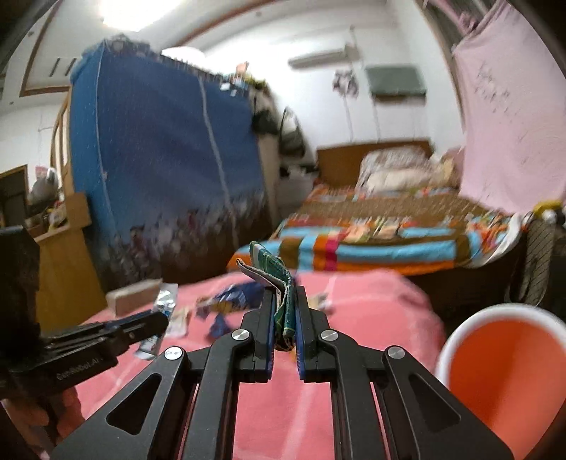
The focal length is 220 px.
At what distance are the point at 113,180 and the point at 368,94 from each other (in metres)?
2.701

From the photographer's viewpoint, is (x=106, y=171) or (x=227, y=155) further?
(x=227, y=155)

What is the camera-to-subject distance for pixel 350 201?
1.709 m

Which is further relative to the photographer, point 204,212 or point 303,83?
point 303,83

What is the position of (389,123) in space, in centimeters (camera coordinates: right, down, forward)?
(130.6, -135.2, 212.7)

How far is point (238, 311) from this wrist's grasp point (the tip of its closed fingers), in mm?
153

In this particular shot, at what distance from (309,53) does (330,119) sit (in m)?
0.972

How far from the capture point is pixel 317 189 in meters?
2.214

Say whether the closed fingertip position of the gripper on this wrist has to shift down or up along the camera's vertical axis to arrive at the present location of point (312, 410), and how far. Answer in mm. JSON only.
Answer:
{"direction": "down", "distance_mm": 106}

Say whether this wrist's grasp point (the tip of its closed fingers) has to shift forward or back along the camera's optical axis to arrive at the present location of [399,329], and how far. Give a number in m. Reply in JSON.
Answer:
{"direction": "forward", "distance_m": 0.066}

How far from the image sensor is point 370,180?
6.239ft

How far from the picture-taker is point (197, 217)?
1.158m

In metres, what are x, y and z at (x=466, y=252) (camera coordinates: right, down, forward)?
(0.596, 0.051, 0.507)

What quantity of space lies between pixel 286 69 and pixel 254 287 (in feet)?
10.030

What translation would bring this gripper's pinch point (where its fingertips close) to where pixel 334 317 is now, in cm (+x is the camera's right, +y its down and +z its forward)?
(6.3, 5.9, 11.0)

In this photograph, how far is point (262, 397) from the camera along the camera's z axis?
0.490 ft

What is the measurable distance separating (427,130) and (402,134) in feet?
1.136

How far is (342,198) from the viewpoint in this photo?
1890 millimetres

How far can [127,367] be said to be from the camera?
0.189 meters

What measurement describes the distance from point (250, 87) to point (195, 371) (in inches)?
95.53

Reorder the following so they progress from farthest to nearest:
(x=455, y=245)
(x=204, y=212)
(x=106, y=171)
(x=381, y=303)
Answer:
(x=204, y=212)
(x=106, y=171)
(x=455, y=245)
(x=381, y=303)

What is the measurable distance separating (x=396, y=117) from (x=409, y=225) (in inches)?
78.70

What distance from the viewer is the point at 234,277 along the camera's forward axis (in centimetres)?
42.3

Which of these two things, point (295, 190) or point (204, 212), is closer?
point (204, 212)

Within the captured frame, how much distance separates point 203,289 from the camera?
0.388 metres

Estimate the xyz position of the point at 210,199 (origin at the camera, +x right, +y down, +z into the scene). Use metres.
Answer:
(-0.424, -0.222, 1.264)

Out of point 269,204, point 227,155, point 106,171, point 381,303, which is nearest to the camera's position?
point 381,303
